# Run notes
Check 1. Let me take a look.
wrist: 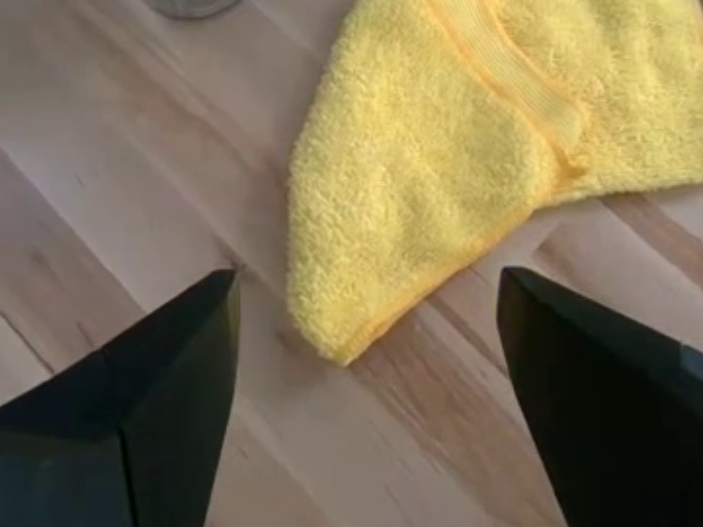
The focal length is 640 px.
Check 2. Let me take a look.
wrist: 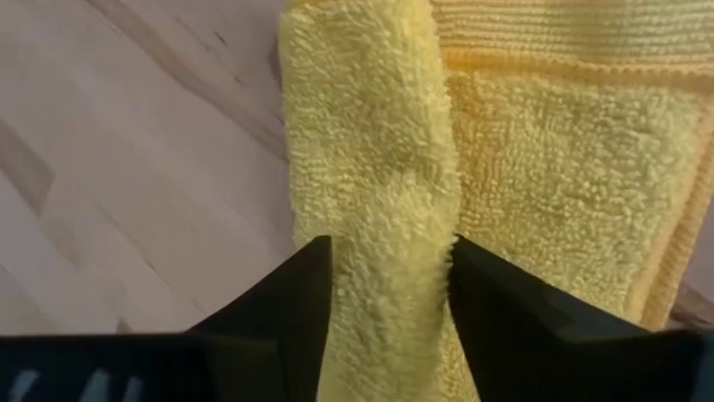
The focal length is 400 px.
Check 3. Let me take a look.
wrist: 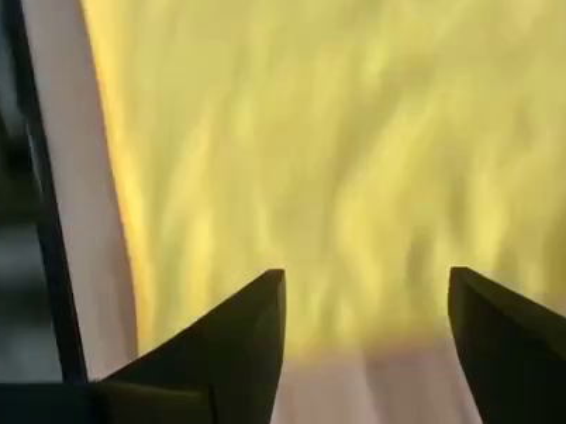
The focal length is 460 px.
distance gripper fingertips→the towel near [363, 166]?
0.114 metres
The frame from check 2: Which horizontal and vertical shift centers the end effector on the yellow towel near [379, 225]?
0.004 metres left, 0.011 metres up
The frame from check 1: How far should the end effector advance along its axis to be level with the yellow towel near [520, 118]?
0.175 metres
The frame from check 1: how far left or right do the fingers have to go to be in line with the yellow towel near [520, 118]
0.079 metres right
